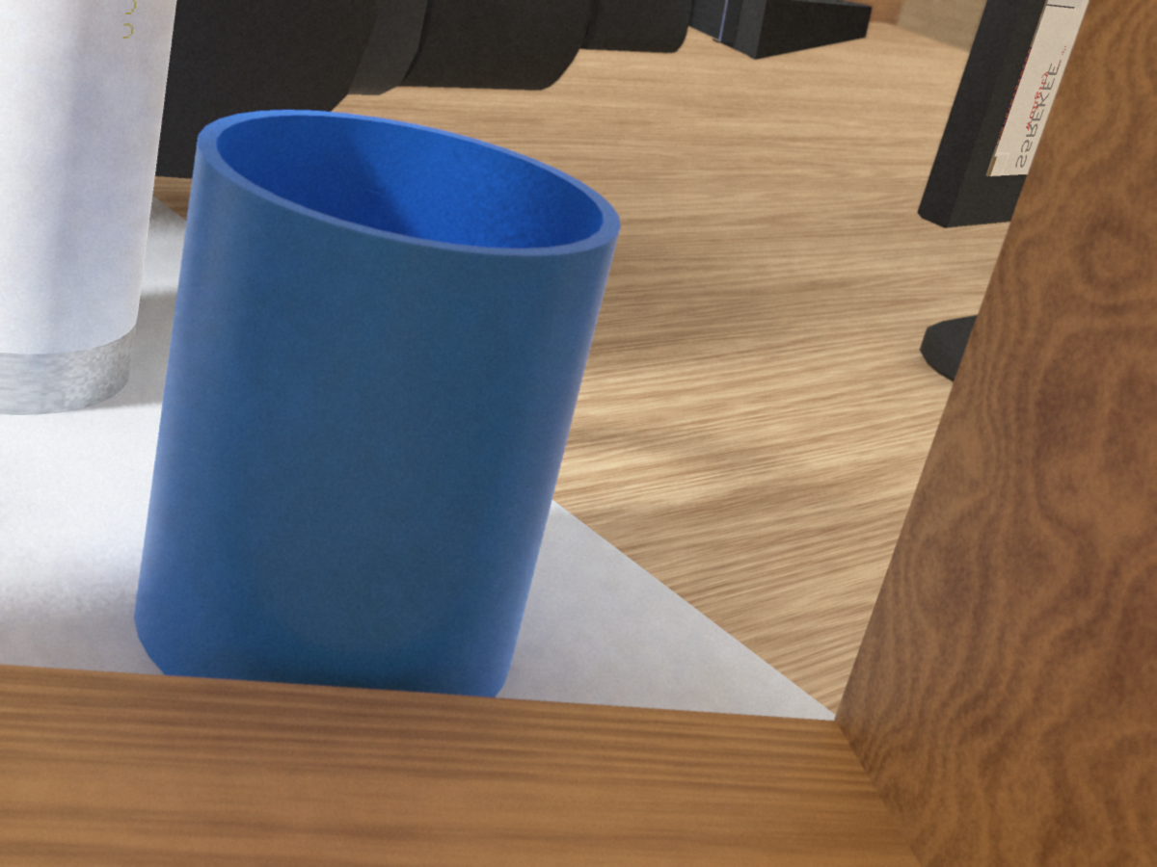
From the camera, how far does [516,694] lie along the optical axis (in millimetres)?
295

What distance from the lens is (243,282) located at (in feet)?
0.80

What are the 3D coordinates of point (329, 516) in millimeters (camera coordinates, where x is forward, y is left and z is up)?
(252, 40, -13)

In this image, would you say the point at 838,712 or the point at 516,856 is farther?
the point at 838,712

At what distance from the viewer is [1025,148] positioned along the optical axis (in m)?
0.34

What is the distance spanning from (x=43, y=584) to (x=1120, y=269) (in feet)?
0.64

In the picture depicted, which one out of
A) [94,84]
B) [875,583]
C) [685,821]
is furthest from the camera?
[875,583]

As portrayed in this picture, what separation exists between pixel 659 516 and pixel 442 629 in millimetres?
120

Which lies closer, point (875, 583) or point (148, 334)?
point (875, 583)

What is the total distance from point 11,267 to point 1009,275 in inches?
8.17

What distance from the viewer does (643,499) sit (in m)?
0.39

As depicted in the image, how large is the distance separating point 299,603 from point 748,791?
0.262 feet

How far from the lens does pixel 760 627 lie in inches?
13.41

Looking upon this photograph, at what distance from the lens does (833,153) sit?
0.81 m

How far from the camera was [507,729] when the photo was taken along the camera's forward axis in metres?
0.26

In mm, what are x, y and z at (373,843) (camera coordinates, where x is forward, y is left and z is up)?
(226, 29, -59)

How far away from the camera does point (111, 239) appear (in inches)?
13.62
